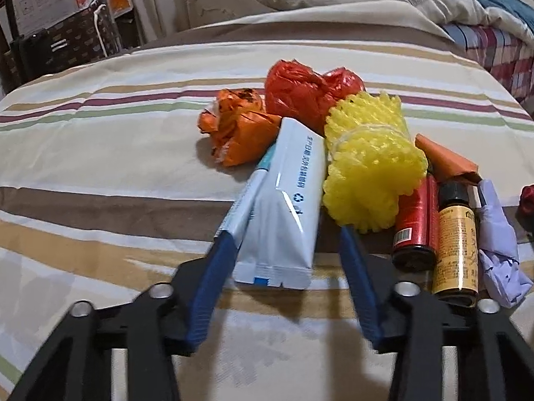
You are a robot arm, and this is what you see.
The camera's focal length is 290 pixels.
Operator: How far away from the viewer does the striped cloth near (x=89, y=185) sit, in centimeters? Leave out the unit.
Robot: 17.5
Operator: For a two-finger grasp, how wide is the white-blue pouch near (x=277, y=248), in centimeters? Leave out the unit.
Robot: 2.9
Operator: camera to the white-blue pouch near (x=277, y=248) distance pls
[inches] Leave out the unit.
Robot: 4.6
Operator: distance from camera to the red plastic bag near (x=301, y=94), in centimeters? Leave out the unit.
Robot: 18.5
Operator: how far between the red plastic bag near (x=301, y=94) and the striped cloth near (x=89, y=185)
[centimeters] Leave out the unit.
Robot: 16.6
